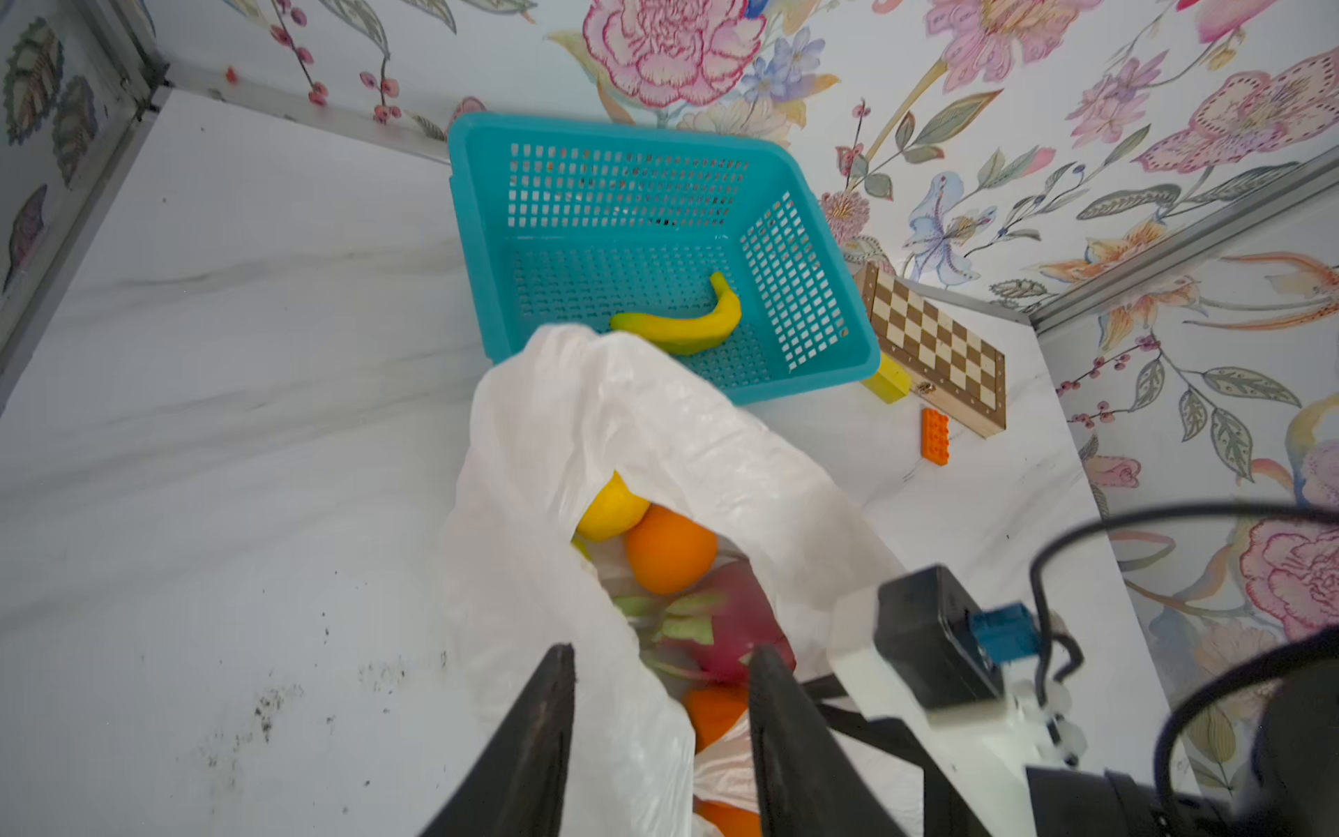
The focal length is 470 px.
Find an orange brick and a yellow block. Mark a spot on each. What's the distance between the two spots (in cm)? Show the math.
Orange brick: pixel (932, 420), depth ≈ 58.6 cm
Yellow block: pixel (890, 385), depth ≈ 56.2 cm
Offset across the image ≈ 7.6 cm
Depth offset = 58.6 - 56.2 = 2.4 cm
Total distance = sqrt(offset across the image^2 + depth offset^2) = sqrt(7.6^2 + 2.4^2) = 8.0 cm
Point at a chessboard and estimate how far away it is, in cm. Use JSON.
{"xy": [950, 361], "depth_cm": 60.9}
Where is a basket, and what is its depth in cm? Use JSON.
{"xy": [602, 216], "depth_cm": 48.5}
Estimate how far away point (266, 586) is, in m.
0.306
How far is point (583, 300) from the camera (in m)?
0.469
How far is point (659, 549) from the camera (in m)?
0.356
